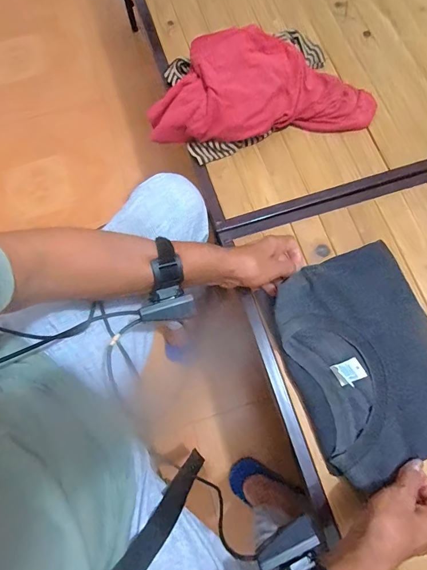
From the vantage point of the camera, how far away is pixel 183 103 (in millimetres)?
573

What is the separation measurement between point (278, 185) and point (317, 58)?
0.278 metres

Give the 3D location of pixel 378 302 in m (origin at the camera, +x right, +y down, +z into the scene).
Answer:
(0.240, 0.026, 0.505)

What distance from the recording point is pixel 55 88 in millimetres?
1153

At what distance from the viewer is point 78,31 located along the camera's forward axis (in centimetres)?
115.7

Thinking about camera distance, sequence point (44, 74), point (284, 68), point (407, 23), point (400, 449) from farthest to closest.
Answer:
point (44, 74) → point (407, 23) → point (284, 68) → point (400, 449)

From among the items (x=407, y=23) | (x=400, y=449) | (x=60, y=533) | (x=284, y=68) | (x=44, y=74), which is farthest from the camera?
(x=44, y=74)

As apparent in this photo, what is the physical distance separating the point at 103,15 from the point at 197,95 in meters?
0.919

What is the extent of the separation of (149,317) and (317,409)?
0.271 meters

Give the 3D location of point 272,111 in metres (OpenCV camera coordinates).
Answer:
(0.098, -0.290, 0.577)

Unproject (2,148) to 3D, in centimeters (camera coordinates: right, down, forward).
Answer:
(-69.9, -45.3, 114.6)

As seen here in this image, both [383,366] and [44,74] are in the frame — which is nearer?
[383,366]

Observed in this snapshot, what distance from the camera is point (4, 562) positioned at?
251mm

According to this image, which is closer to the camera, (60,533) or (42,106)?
(60,533)

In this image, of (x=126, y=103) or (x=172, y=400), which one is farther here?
(x=126, y=103)

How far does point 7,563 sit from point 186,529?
27.4 centimetres

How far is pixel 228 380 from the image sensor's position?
883mm

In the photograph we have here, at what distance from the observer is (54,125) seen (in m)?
1.157

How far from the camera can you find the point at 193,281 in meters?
0.444

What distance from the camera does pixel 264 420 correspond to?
2.791ft

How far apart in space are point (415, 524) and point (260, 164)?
54.2 centimetres

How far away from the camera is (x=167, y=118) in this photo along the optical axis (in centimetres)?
58.4
